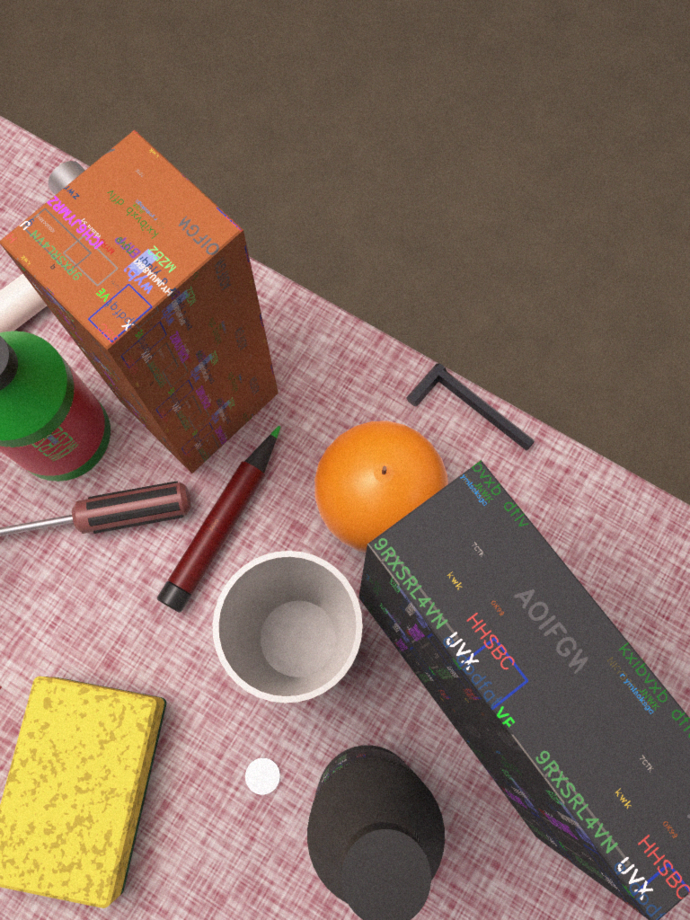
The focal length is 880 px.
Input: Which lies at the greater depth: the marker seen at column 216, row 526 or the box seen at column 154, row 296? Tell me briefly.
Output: Probably the marker.
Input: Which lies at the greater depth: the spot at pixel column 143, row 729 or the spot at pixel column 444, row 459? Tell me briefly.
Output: Probably the spot at pixel column 444, row 459.
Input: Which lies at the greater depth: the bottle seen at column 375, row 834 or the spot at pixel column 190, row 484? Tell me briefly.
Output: Probably the spot at pixel column 190, row 484.
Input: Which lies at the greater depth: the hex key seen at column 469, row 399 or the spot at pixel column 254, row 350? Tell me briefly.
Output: Probably the hex key seen at column 469, row 399.
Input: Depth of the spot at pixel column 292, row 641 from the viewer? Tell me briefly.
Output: The depth is 21.1 inches.
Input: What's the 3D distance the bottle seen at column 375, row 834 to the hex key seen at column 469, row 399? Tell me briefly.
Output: Around 12.9 inches, point to point.
